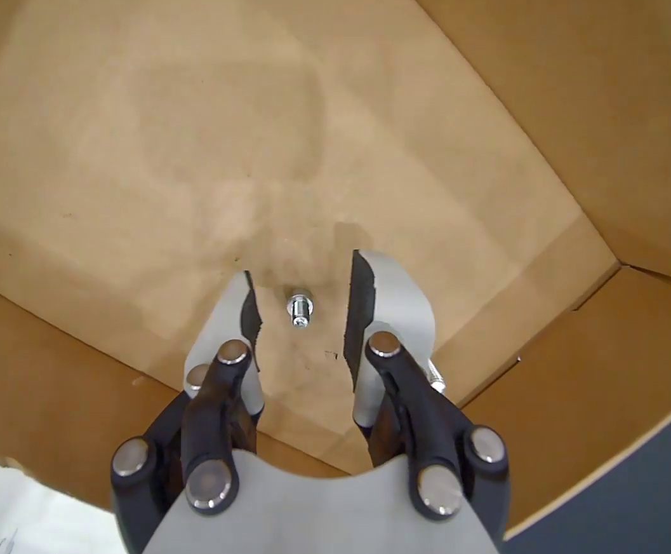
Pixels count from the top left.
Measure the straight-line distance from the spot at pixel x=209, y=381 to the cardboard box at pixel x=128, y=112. 103 mm
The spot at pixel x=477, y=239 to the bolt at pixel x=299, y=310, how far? 89 mm
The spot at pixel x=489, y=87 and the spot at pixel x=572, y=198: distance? 66 mm
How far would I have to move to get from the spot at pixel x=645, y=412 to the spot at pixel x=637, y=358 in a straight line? 24 mm
